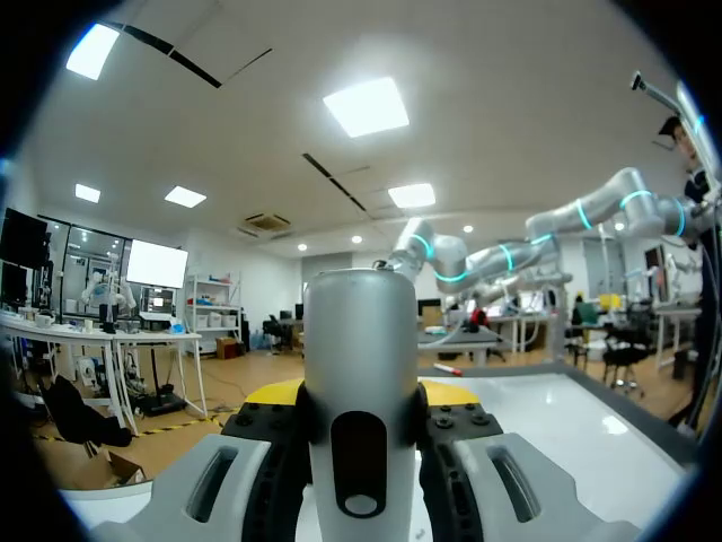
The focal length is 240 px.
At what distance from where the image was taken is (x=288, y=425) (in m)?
0.07

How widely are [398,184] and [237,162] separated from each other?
209.9 cm

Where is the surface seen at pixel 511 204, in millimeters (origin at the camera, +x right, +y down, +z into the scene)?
(2420, -1243, 3330)

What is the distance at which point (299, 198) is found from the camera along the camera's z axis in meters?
3.33

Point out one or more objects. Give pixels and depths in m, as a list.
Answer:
- probe (359, 363): 0.080 m

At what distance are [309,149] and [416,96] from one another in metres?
1.26

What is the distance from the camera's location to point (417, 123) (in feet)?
6.16

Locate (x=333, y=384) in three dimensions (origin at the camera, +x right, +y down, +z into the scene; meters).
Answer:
(-0.012, 0.038, 0.080)

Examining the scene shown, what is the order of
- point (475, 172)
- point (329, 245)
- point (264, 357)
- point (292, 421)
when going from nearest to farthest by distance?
1. point (292, 421)
2. point (475, 172)
3. point (264, 357)
4. point (329, 245)

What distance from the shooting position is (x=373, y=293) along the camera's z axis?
8.7cm

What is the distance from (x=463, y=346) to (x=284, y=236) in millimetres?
4343

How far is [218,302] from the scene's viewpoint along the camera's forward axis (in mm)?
4263

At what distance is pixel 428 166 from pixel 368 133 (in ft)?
2.96

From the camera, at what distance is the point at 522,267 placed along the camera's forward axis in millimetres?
648

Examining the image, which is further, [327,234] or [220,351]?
[327,234]

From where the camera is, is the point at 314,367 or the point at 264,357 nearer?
the point at 314,367

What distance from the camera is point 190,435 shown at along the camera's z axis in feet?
3.63

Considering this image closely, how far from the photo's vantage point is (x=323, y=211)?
151.72 inches
